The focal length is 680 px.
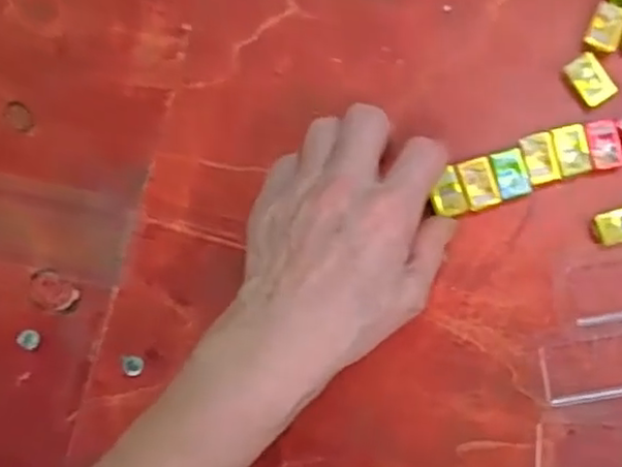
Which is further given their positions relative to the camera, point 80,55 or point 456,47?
point 80,55

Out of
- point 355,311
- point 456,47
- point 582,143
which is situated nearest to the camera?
point 355,311

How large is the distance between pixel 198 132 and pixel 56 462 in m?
0.190

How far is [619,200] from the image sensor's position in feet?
1.098

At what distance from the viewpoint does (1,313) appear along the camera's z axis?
1.339 feet

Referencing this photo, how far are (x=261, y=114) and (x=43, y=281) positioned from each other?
147mm

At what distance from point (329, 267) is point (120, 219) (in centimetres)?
14.9

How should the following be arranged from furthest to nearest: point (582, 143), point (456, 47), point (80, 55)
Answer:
1. point (80, 55)
2. point (456, 47)
3. point (582, 143)

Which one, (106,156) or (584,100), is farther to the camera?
(106,156)

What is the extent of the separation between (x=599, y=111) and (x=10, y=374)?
343 millimetres

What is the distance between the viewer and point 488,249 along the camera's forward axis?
35.0cm

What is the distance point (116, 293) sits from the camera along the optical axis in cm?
39.4

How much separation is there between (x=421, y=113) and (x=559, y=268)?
0.114 meters

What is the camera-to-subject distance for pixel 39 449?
39.1 centimetres

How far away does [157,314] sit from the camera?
0.382 m

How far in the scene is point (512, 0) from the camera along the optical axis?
1.199 ft

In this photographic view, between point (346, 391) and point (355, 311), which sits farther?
point (346, 391)

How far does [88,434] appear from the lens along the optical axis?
1.276ft

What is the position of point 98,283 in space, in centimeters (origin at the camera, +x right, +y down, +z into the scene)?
(-10.9, 2.8, 39.7)

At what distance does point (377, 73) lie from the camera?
38.1 cm

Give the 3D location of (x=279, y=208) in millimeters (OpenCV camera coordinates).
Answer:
(-12, -11, 318)

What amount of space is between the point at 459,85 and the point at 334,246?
13.4cm

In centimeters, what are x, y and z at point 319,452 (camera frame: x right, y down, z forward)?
(0.6, 11.4, 35.4)
